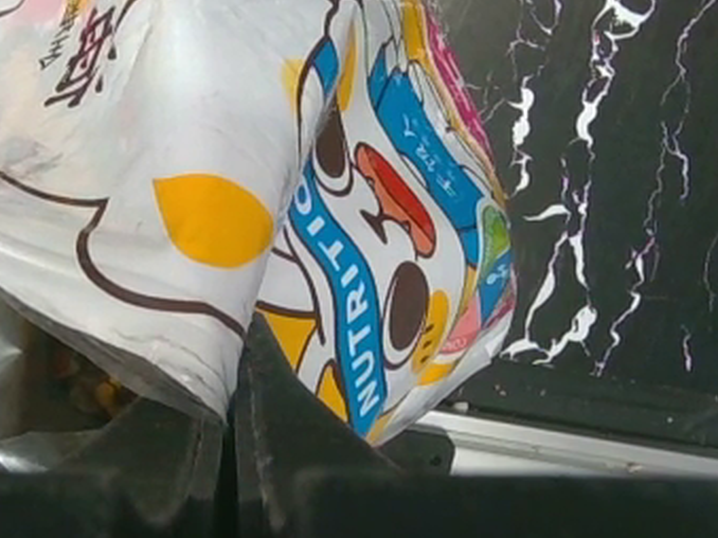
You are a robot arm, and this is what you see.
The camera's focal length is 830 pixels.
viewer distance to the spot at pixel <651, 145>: 45.3 cm.
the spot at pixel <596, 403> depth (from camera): 48.7 cm.
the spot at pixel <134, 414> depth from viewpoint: 9.4 cm.
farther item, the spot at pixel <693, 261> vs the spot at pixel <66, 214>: The spot at pixel <693, 261>.
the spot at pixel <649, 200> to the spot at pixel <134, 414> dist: 41.0 cm.
